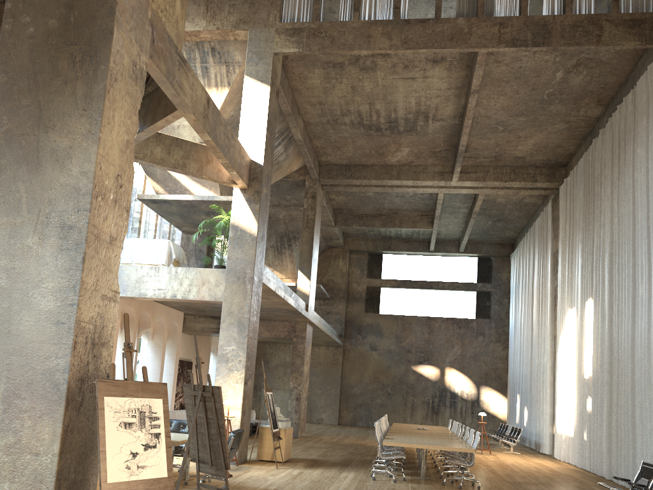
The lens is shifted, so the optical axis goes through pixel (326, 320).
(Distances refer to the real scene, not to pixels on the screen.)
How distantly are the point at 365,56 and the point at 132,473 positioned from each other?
11587mm

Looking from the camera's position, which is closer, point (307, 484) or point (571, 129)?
point (307, 484)

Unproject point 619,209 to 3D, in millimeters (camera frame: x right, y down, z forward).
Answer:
(6617, -2511, 12655)

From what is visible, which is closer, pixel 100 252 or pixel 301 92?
pixel 100 252

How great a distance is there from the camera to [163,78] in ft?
25.4

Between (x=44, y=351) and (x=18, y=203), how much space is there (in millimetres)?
1297

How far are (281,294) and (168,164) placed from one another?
4.43m

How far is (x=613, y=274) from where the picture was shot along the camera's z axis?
1300cm

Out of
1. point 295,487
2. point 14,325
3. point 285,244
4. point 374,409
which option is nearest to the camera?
point 14,325

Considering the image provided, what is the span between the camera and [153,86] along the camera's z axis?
9233mm

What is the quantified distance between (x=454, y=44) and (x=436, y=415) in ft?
61.1

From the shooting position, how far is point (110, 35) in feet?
15.9

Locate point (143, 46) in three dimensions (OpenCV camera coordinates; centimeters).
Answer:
(-175, -263, 537)

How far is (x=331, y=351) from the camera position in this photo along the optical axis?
27753 millimetres

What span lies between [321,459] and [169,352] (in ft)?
24.8

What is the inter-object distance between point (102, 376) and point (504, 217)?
21.5 m

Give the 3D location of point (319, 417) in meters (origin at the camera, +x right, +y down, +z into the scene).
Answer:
(-0.33, 4.73, 27.39)

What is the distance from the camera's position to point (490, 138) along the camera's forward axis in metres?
16.6

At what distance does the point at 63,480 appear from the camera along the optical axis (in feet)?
14.6

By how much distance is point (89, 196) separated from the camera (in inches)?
183

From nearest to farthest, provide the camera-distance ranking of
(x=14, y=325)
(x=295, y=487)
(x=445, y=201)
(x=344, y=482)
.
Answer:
1. (x=14, y=325)
2. (x=295, y=487)
3. (x=344, y=482)
4. (x=445, y=201)

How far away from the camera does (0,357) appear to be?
4.58 meters

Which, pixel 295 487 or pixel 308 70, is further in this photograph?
pixel 308 70
